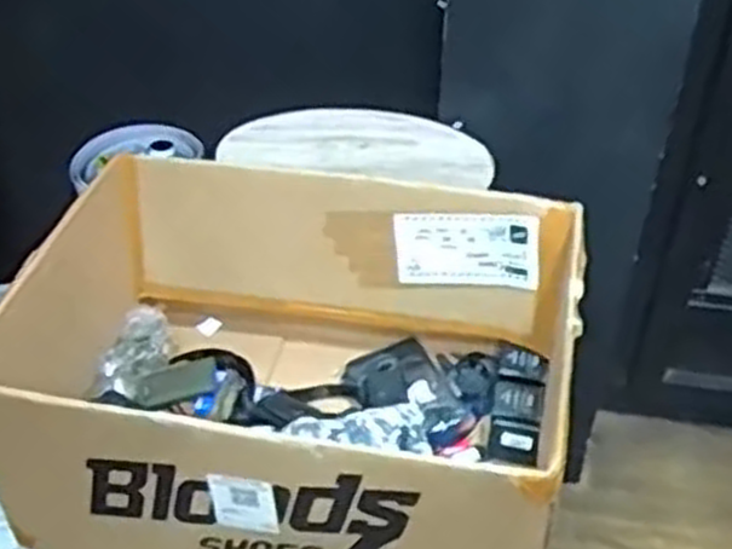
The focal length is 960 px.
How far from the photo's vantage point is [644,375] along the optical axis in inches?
72.35

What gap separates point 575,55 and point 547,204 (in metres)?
0.201

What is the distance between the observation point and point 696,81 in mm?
1495

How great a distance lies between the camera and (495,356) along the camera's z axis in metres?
1.459

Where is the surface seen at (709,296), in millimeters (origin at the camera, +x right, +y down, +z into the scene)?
(607, 40, 1713)

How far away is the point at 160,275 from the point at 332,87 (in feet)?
2.017

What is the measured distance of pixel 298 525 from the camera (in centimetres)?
109.2

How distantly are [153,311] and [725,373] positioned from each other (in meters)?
1.057

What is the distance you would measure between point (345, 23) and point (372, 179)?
0.602 m

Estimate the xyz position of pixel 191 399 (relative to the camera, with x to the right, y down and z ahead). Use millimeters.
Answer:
(-251, 180, 1380)

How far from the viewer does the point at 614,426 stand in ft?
6.202

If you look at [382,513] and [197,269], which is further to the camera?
[197,269]

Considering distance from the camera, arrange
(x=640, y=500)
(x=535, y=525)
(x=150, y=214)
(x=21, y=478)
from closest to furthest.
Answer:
(x=535, y=525)
(x=21, y=478)
(x=150, y=214)
(x=640, y=500)

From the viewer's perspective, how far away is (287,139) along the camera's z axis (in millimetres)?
1395

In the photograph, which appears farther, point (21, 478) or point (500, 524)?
point (21, 478)

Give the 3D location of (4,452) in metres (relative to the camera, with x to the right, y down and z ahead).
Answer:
(-0.435, 0.215, 1.146)

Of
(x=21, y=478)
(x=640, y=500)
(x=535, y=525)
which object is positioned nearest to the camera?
(x=535, y=525)

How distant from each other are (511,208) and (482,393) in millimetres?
286

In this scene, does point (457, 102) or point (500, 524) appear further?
point (457, 102)

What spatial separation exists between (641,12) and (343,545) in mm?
768

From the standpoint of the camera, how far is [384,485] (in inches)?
40.21

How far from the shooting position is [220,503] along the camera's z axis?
1.106 meters

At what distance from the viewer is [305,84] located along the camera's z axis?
6.366 feet
